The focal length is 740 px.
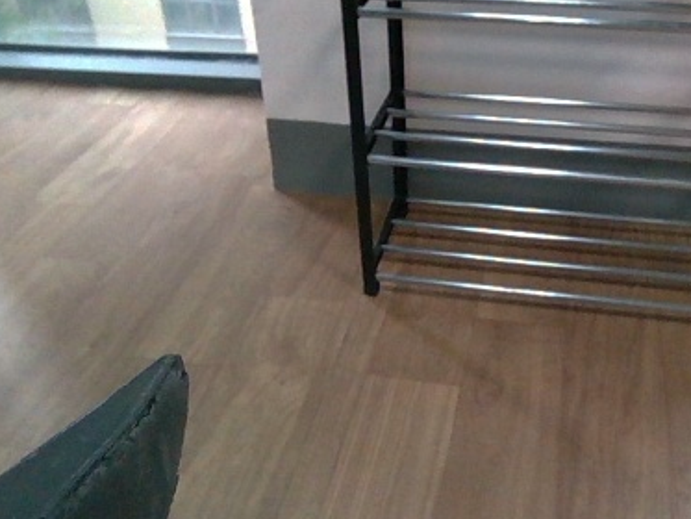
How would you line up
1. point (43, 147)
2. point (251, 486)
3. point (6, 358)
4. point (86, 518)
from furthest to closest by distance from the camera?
point (43, 147), point (6, 358), point (251, 486), point (86, 518)

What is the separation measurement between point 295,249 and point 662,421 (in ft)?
1.717

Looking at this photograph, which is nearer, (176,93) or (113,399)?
(113,399)

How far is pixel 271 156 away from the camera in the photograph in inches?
49.43

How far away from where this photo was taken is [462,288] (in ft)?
2.987

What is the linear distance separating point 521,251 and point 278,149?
0.406 meters

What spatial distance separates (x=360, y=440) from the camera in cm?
75.3

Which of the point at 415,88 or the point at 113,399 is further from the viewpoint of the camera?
the point at 415,88

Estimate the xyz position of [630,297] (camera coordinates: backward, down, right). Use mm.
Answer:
(-880, 48, 351)

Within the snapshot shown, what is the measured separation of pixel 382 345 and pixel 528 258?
0.245m

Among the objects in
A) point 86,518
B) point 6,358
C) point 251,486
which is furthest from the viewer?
point 6,358

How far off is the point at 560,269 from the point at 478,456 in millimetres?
305

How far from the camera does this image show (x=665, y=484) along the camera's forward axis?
0.669 m

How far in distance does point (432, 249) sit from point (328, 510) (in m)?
0.403

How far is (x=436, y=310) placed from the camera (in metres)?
0.898

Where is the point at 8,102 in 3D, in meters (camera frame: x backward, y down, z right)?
(-1.515, -0.310, -0.658)

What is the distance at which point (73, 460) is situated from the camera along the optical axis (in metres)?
0.080

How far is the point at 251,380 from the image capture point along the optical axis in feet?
2.725

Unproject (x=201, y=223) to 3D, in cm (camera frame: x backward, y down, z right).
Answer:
(-110.4, -5.4, -20.7)

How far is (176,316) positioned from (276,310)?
4.81 inches

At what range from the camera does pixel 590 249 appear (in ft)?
3.161

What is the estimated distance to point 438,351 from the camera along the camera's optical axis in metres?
0.841

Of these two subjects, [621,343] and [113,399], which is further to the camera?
[621,343]
